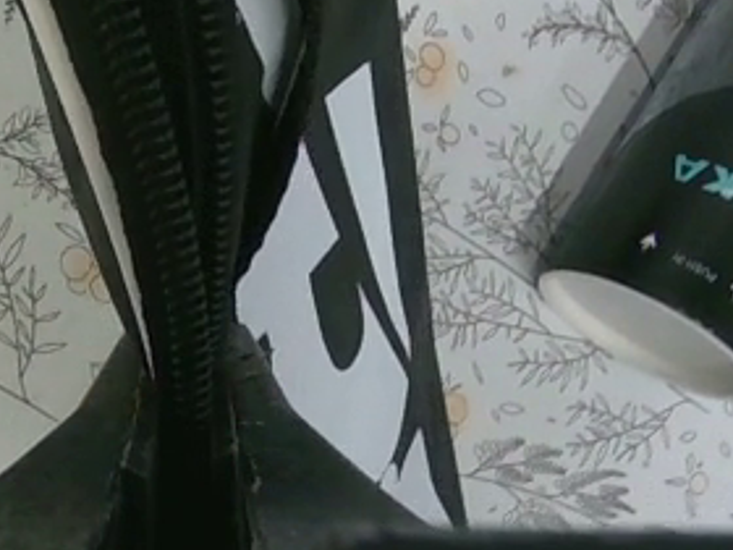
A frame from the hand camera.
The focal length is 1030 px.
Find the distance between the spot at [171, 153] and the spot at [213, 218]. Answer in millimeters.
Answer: About 9 millimeters apart.
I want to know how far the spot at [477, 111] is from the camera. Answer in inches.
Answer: Somewhere near 12.8 inches.
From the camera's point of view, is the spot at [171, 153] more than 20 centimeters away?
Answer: No.
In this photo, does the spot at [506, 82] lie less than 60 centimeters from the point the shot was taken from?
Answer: Yes.
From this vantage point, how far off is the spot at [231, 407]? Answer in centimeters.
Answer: Roughly 11.2 centimeters.
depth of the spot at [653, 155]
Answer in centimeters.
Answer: Roughly 31.1 centimeters.
